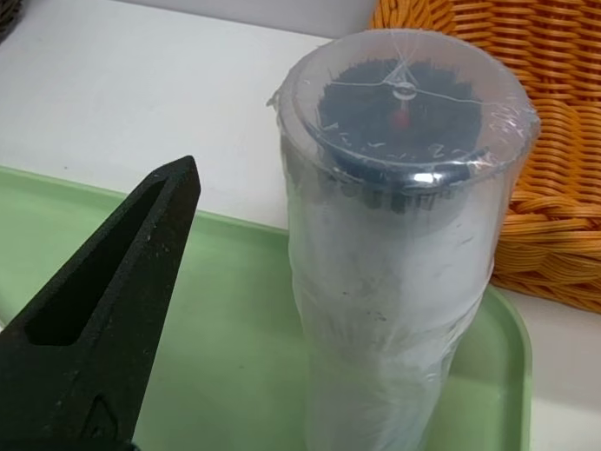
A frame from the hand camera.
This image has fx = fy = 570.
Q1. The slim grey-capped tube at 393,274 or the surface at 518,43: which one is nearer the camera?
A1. The slim grey-capped tube at 393,274

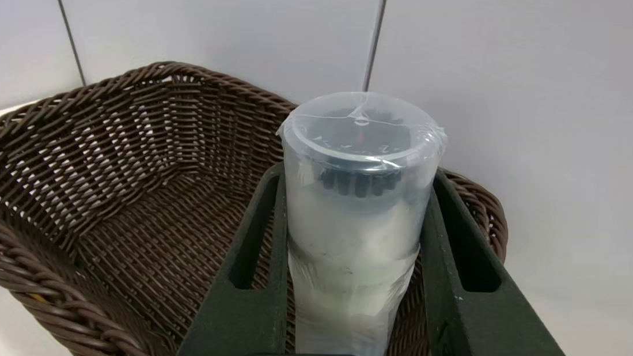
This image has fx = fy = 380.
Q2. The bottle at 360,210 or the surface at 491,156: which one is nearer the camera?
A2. The bottle at 360,210

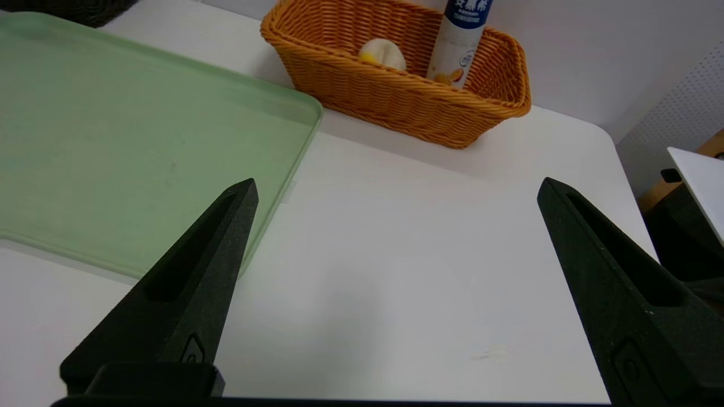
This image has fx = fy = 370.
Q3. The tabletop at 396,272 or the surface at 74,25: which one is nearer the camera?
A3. The tabletop at 396,272

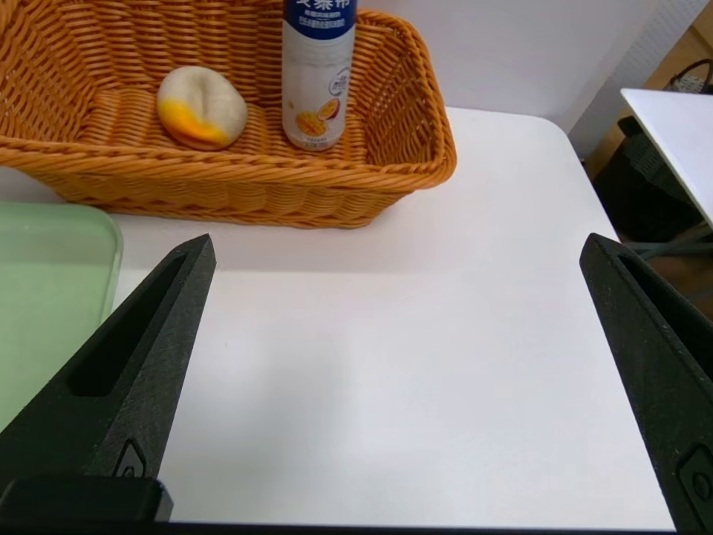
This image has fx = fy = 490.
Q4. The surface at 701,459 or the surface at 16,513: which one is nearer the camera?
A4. The surface at 16,513

